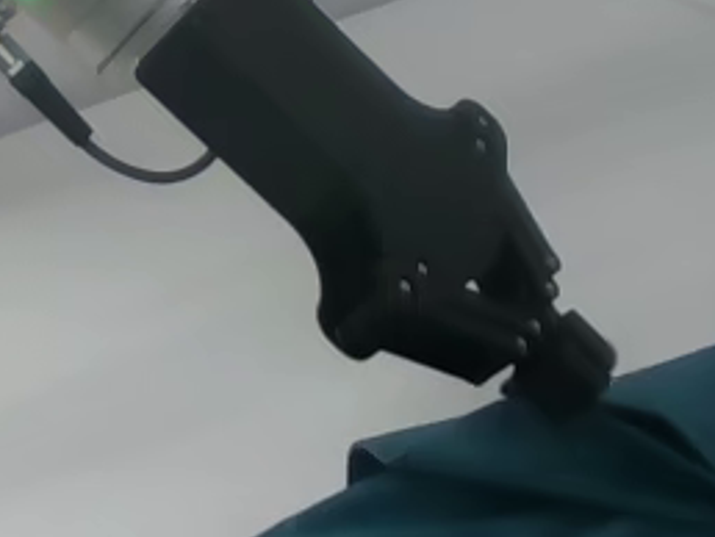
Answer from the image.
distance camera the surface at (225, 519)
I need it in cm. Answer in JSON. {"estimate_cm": 50.8}
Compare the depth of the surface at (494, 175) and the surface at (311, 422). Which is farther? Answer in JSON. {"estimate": "surface at (311, 422)"}
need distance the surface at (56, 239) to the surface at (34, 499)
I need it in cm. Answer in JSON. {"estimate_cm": 20.1}
